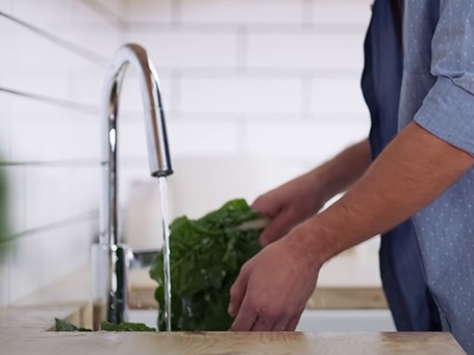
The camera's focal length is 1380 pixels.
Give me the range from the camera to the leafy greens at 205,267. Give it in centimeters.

Depth: 196.0 centimeters.

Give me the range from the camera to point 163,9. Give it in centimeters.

Depth: 303.9 centimeters.

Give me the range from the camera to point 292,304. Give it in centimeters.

Depth: 173.5 centimeters.

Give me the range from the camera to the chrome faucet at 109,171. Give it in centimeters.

Depth: 191.7 centimeters.

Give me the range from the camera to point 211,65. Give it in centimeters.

Depth: 305.2 centimeters.

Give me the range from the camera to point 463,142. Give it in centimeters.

Depth: 170.7 centimeters.

